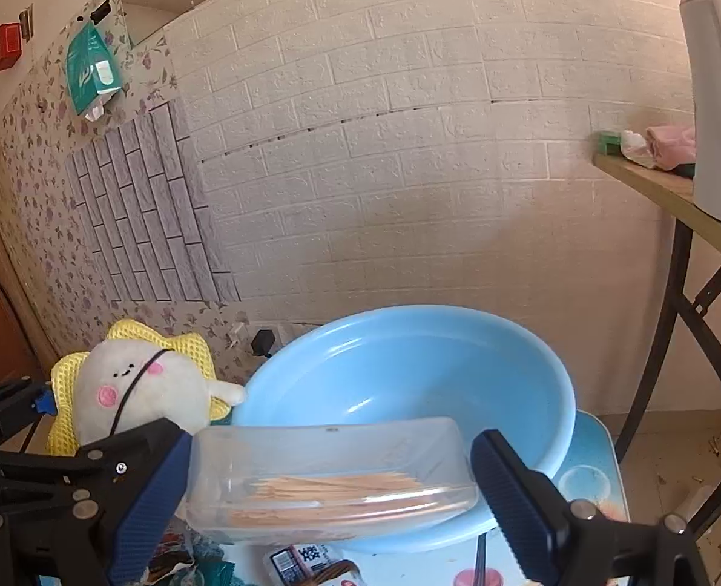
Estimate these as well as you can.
| pixel [400, 394] distance from lens | 367 millimetres. |
| pixel [542, 113] z-depth | 577 millimetres. |
| estimated 3D distance, pixel [504, 335] to pixel [225, 92] | 779 millimetres. |
| pixel [457, 557] distance from viewpoint | 212 millimetres. |
| pixel [480, 564] compared to pixel [504, 335], nearer | Pixel [480, 564]. |
| pixel [126, 96] range from camera | 781 millimetres. |
| pixel [225, 92] range from camera | 725 millimetres. |
